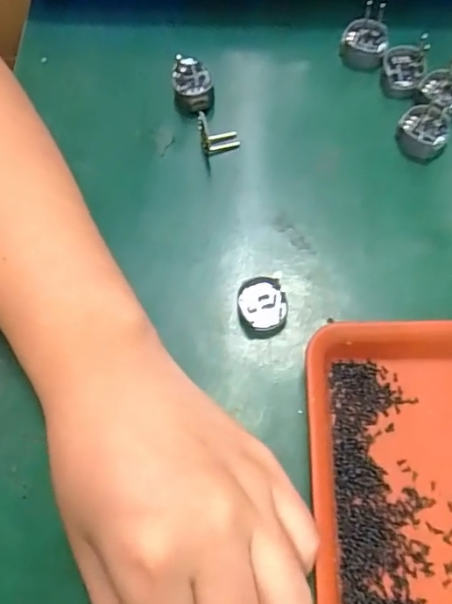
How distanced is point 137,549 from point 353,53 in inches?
12.35

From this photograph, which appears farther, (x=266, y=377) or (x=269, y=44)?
(x=269, y=44)

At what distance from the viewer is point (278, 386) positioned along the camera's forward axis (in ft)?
0.871

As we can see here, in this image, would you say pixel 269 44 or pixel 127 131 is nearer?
pixel 269 44

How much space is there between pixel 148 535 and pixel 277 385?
0.114 metres

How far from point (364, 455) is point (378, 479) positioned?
0.012 metres

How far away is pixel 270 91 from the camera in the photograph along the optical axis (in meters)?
0.364

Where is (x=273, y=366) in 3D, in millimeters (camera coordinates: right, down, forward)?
(24, 33, 269)

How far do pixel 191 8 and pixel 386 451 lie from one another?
0.318m

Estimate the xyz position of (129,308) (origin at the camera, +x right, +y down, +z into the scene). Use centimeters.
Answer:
(-4.3, 0.3, 24.0)

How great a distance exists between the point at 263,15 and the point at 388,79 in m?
0.101

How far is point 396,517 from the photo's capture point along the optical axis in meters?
0.232

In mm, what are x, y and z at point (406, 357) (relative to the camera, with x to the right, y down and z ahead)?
(89, 28, 261)

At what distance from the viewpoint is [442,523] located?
0.230 meters

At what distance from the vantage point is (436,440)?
24.6 cm

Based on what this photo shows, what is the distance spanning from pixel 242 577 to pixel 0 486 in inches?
5.21

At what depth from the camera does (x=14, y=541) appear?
241 mm

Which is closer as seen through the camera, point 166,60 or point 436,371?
point 436,371

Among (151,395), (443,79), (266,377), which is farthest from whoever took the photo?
(443,79)

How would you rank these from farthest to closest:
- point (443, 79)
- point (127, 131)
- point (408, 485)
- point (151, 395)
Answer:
point (127, 131)
point (443, 79)
point (408, 485)
point (151, 395)

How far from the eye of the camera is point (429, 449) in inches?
9.61

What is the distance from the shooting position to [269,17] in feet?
1.219

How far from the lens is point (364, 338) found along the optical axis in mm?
255
